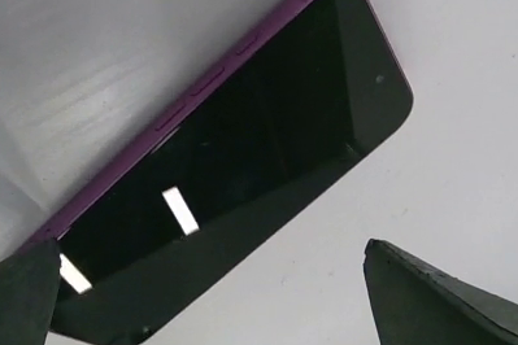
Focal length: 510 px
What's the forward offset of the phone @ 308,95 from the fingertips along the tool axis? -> 42 mm
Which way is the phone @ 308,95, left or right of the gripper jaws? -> Right
